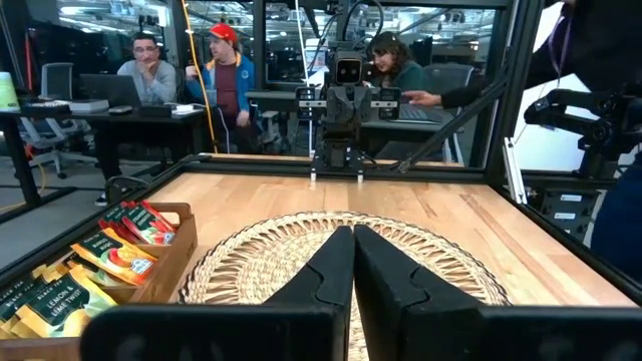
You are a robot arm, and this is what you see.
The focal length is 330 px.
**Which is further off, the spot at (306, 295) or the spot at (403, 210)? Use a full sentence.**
Between the spot at (306, 295) and the spot at (403, 210), the greater distance from the camera belongs to the spot at (403, 210).

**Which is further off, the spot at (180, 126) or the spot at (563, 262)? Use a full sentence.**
Between the spot at (180, 126) and the spot at (563, 262), the greater distance from the camera belongs to the spot at (180, 126).

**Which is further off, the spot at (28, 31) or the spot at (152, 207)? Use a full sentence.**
Between the spot at (28, 31) and the spot at (152, 207), the greater distance from the camera belongs to the spot at (28, 31).

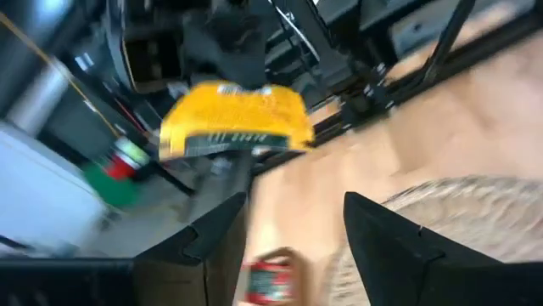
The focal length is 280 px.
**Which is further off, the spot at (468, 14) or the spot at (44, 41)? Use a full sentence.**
Between the spot at (468, 14) and the spot at (44, 41), the greater distance from the camera belongs to the spot at (44, 41).

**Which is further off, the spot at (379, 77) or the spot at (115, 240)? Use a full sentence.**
Between the spot at (379, 77) and the spot at (115, 240), the greater distance from the camera belongs to the spot at (115, 240).

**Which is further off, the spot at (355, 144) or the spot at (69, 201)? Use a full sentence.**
Between the spot at (355, 144) and the spot at (69, 201), the greater distance from the camera belongs to the spot at (69, 201).

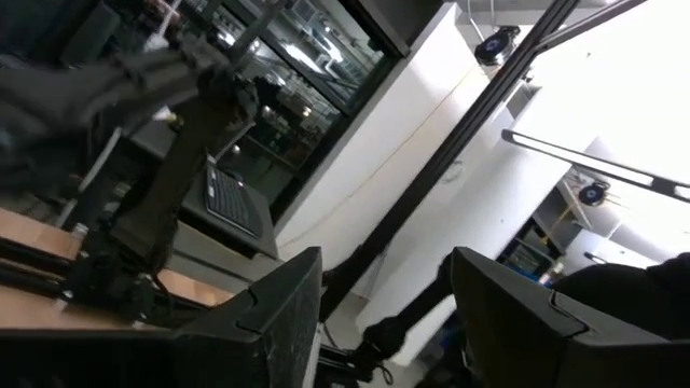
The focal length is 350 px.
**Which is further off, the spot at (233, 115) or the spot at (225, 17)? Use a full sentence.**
Between the spot at (233, 115) and the spot at (225, 17), the greater distance from the camera belongs to the spot at (225, 17).

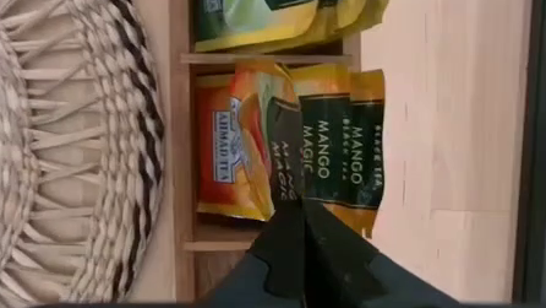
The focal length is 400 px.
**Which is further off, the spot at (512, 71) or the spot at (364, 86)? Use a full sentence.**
Between the spot at (512, 71) and the spot at (364, 86), the greater distance from the camera belongs to the spot at (512, 71).

